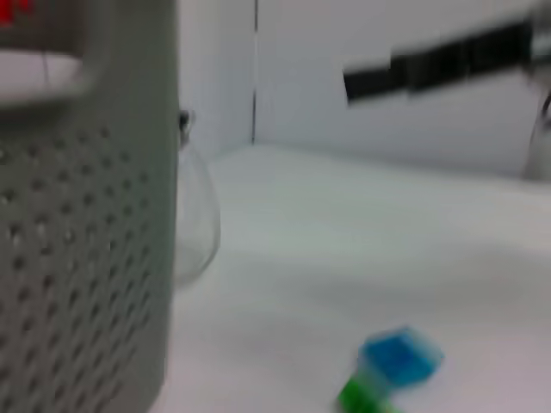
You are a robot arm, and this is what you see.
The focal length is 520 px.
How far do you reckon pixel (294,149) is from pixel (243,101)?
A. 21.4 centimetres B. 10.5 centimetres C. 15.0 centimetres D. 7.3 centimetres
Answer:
B
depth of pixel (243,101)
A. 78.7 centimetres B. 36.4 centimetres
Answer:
A
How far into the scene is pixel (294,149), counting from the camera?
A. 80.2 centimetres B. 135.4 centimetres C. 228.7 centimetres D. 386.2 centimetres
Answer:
A
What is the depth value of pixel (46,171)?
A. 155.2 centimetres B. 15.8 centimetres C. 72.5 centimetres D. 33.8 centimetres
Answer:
B
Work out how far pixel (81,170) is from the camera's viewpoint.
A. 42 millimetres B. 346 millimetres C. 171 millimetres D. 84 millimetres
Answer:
C
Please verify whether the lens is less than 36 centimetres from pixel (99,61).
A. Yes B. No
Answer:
A
